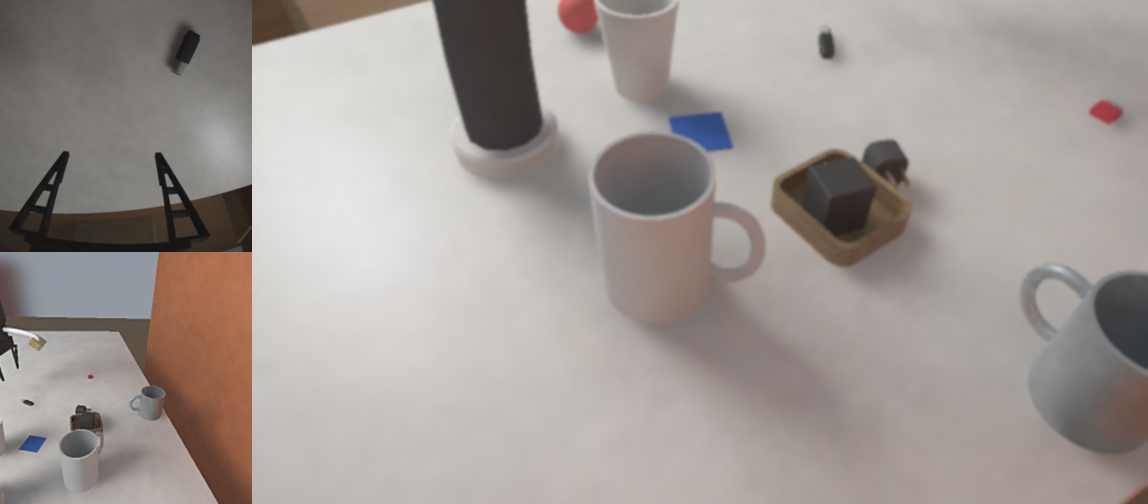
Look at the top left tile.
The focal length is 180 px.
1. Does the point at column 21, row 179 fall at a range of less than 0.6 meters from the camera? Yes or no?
yes
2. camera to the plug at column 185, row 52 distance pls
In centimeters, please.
16.3 centimeters
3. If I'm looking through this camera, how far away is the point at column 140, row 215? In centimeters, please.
171.4 centimeters
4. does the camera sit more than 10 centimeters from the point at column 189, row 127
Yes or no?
yes
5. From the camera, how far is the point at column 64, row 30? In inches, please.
6.4 inches
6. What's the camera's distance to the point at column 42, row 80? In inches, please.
7.6 inches
